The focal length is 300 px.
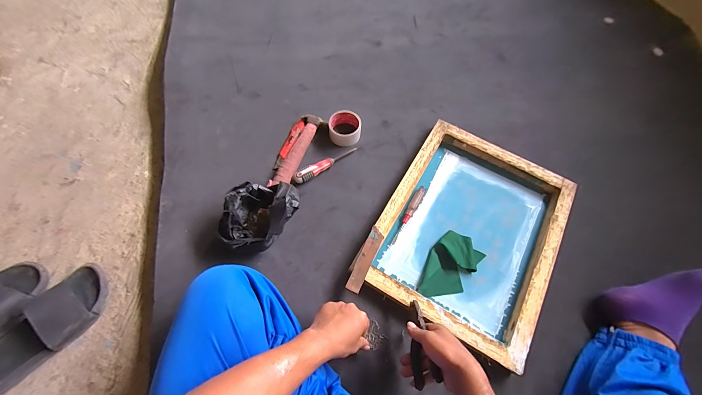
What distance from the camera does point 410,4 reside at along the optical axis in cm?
102.3

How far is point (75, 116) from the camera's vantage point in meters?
0.823

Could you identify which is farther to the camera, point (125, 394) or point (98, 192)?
point (98, 192)

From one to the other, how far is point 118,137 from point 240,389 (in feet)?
2.562

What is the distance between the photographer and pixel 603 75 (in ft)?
2.900

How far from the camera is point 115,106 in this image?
0.850m

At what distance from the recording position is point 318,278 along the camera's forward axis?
2.113ft

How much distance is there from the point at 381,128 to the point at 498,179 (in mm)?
331

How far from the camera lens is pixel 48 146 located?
0.775 metres

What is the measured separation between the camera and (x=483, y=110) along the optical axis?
849 mm

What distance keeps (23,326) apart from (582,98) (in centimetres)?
142.6

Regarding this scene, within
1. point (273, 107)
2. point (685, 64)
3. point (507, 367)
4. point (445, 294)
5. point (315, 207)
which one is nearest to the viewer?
point (507, 367)

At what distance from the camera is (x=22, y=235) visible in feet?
2.218

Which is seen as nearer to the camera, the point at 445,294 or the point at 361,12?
the point at 445,294

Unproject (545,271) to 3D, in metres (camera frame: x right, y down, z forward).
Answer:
(0.411, 0.157, 0.631)

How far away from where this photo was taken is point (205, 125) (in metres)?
0.787

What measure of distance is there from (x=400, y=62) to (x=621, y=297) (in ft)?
2.574

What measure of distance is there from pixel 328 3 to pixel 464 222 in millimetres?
819

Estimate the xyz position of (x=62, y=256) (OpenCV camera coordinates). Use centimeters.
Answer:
(-64.5, 13.1, 66.6)

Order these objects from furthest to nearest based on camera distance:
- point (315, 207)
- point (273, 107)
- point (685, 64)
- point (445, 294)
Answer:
point (685, 64) → point (273, 107) → point (315, 207) → point (445, 294)

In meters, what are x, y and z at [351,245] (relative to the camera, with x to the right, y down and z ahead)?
(0.001, 0.111, 0.697)

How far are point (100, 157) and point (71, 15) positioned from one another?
0.584 m

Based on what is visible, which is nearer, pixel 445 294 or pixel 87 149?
pixel 445 294
